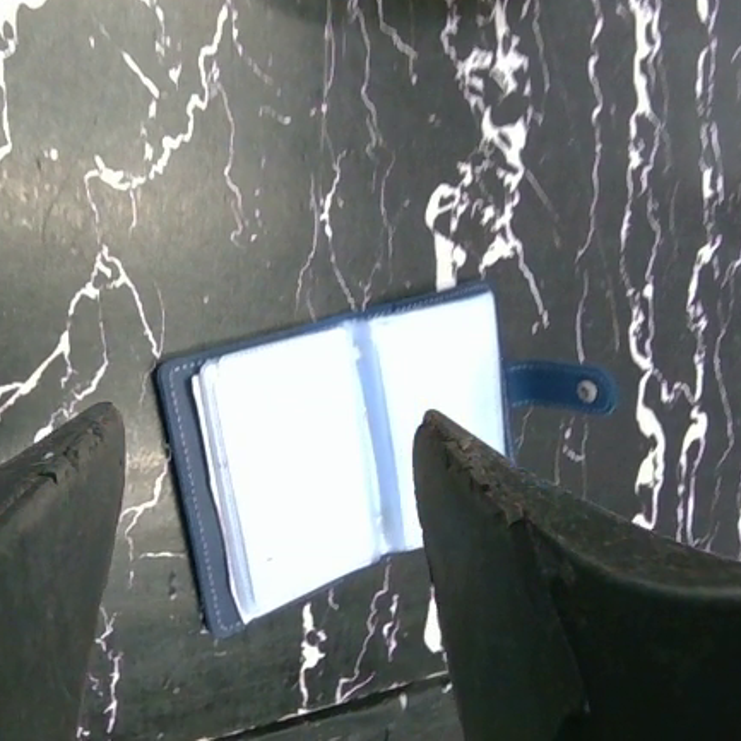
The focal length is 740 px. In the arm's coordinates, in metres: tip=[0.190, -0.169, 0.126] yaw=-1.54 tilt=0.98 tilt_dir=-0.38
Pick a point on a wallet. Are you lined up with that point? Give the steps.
Wallet: pixel (293, 406)
Spot straight below the gripper: (97, 386)
Offset right in the image ~ 0.069 m
Offset up in the image ~ -0.009 m
Image right, in the arm's axes = (cos(yaw), sin(yaw)) = (cos(-1.54), sin(-1.54)) = (0.031, -1.000)
Image up, in the arm's axes = (-sin(yaw), cos(yaw)) = (1.000, 0.031)
Move = offset right * image right + offset up * image up = 0.069 * (0.031, -1.000) + (-0.009) * (1.000, 0.031) = (-0.007, -0.069) m
New position = tip + move = (0.190, -0.169) + (-0.007, -0.069) = (0.183, -0.238) m
Distance to move = sqrt((-0.007)**2 + (-0.069)**2) = 0.069 m
Lined up (within 0.02 m)? 0.069 >= 0.02, so no
